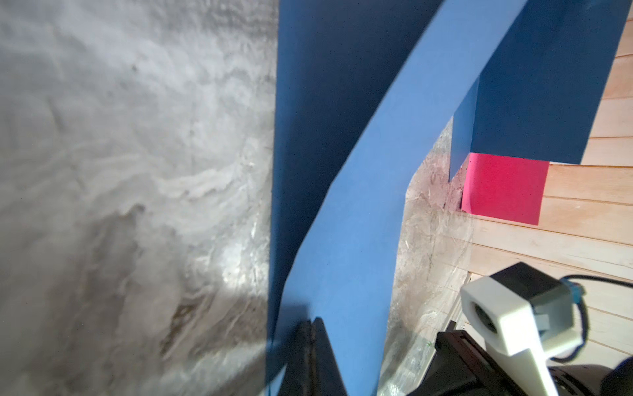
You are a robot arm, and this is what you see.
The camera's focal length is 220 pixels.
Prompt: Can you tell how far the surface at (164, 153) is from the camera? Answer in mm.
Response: 50 mm

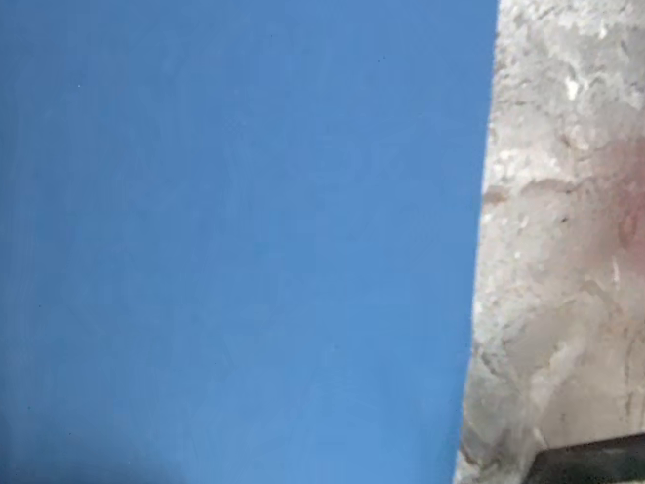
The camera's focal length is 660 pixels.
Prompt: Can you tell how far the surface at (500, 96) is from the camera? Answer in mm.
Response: 142 mm

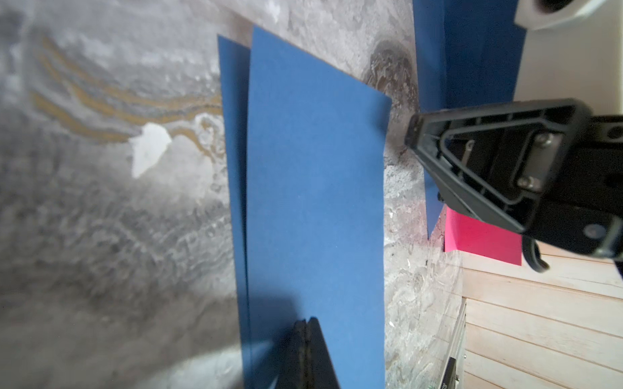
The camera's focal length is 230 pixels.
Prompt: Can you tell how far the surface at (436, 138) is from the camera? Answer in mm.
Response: 106 mm

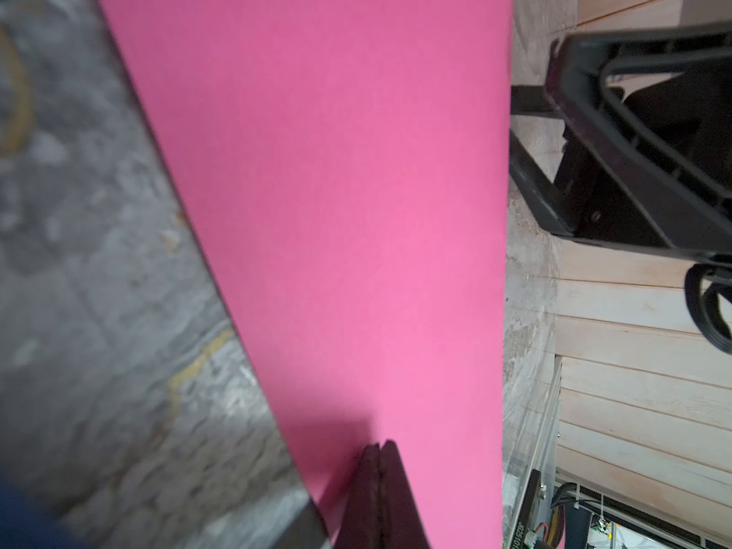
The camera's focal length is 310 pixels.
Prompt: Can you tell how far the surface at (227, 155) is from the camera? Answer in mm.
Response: 53 mm

